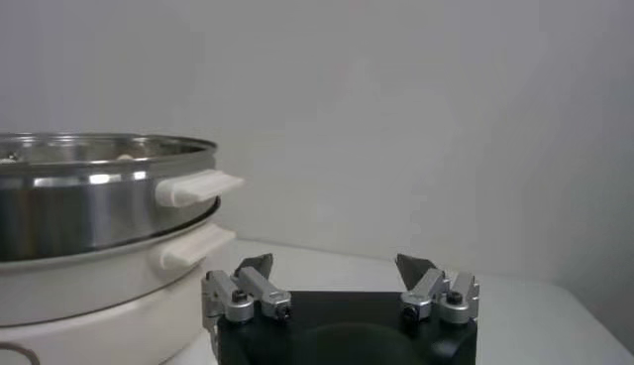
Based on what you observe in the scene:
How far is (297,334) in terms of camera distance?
0.133 meters

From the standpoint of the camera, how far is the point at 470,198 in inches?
21.87

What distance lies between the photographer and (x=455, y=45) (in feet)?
1.671

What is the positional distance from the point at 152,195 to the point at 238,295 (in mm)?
188

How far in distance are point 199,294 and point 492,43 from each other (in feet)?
1.791

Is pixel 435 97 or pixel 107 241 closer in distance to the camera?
pixel 107 241

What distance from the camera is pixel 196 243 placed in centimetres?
32.3

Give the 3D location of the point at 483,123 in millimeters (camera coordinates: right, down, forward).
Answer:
(265, -98, 524)

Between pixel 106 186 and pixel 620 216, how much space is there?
2.278 feet

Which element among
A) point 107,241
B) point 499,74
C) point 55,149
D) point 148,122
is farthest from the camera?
point 148,122

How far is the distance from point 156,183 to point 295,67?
0.372m

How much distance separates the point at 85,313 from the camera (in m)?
0.279

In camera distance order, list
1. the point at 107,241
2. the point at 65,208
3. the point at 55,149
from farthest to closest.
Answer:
the point at 55,149, the point at 107,241, the point at 65,208

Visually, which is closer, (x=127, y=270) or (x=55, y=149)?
(x=127, y=270)

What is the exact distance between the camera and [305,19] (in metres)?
0.559

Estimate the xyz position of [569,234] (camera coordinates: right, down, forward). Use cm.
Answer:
(41.1, 8.4, 53.1)

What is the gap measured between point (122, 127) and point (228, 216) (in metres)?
0.311

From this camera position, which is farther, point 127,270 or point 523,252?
point 523,252

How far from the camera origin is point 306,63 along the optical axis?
57.5cm

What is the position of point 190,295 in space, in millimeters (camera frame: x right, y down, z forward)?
(-144, 123, 357)

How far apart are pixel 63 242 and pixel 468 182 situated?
0.544 m

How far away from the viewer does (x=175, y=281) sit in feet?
1.108

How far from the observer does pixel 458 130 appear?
0.536 metres
